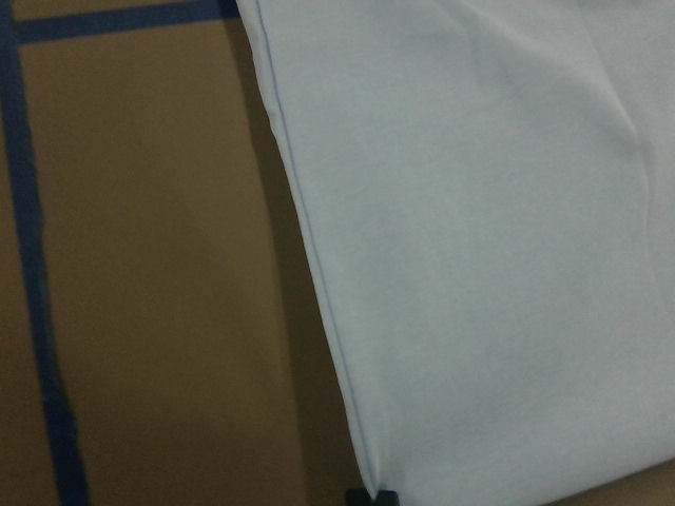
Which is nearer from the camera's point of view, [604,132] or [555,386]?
[555,386]

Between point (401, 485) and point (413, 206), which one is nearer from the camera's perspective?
point (401, 485)

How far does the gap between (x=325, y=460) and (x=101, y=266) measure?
0.361 ft

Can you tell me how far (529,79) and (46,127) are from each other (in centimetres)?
19.9

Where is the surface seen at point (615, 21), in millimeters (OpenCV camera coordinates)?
(129, -109, 226)

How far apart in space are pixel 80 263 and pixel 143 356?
0.042 meters

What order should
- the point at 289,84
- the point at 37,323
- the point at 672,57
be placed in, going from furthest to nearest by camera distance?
1. the point at 672,57
2. the point at 289,84
3. the point at 37,323

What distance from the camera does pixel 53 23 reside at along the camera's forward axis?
195 millimetres

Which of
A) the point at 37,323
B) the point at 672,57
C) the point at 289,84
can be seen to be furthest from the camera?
the point at 672,57

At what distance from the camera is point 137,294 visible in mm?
182

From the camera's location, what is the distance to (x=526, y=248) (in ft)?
0.665

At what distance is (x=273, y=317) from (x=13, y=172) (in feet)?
0.365

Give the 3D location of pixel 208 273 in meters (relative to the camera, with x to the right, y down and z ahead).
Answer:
(-0.049, 0.007, 0.186)

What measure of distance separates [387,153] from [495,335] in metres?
0.085

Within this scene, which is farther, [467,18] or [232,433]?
[467,18]

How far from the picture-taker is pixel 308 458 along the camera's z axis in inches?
7.15

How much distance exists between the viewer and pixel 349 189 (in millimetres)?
197

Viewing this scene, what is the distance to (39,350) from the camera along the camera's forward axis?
0.175 m

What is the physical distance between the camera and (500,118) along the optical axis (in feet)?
0.696

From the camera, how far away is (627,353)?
0.203 meters

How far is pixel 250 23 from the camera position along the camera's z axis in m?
0.204

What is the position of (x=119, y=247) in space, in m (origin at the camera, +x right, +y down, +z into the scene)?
(-0.082, -0.003, 0.184)

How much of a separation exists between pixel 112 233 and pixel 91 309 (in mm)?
29
